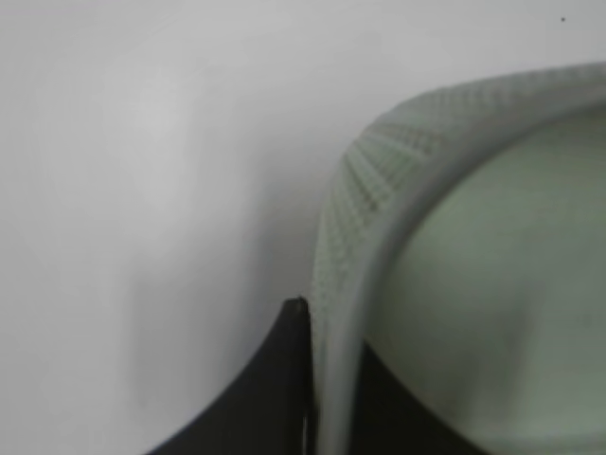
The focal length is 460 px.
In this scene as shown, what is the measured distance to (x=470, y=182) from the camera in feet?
0.507

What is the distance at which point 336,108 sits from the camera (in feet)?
0.608

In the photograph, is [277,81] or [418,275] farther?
[277,81]

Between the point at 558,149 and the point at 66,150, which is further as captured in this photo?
the point at 66,150

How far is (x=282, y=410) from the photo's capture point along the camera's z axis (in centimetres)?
7.2

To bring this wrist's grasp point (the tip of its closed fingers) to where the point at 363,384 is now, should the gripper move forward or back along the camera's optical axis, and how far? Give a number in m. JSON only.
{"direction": "back", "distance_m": 0.040}

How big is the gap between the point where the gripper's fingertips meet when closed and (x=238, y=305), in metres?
0.079

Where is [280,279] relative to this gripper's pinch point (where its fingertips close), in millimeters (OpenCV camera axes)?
(-13, -6, 73)

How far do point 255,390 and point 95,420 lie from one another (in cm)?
15.1

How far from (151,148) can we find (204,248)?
44 millimetres

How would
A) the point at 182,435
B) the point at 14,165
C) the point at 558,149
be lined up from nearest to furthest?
1. the point at 182,435
2. the point at 558,149
3. the point at 14,165

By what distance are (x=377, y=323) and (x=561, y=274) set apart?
0.067 meters

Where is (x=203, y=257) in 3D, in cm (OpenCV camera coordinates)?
(-4.2, 1.7, 18.9)

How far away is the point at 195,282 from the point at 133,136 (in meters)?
0.062

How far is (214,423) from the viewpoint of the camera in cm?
6.8

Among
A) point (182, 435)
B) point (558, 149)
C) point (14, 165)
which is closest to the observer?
point (182, 435)

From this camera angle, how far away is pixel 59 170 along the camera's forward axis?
178 millimetres

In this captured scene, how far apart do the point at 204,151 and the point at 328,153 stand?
49 mm

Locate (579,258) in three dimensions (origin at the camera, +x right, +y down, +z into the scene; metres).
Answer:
(0.095, 0.015, 0.163)

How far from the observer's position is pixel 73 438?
194 millimetres

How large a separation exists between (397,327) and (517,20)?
130 mm

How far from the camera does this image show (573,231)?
0.529 ft

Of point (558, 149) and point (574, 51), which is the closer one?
point (558, 149)

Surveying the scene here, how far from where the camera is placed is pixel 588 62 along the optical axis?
0.626 feet

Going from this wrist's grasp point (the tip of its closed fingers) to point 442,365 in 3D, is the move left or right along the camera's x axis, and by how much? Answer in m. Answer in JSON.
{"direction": "right", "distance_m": 0.046}

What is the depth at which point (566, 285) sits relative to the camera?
0.165 m

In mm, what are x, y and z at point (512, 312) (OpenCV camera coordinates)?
(73, 34, 165)
